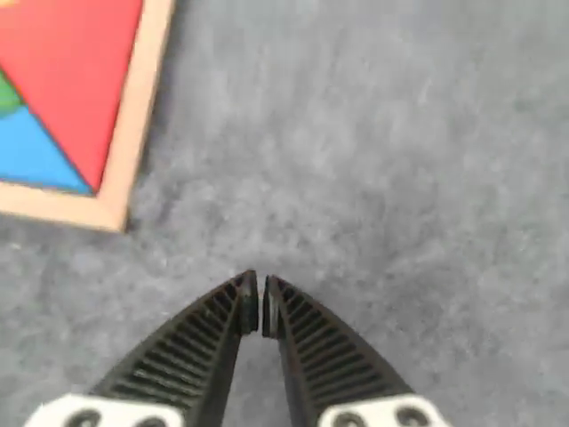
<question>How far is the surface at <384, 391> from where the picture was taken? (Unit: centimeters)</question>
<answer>8.0 centimeters.</answer>
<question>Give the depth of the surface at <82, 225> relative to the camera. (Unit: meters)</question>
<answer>0.132 meters.</answer>
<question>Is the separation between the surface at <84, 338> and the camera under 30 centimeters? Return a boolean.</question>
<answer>True</answer>
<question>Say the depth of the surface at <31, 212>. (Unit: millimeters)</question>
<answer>120 millimeters.</answer>
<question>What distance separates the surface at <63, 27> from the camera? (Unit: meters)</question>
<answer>0.128 meters.</answer>
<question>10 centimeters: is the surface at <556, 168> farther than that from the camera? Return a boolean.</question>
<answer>True</answer>
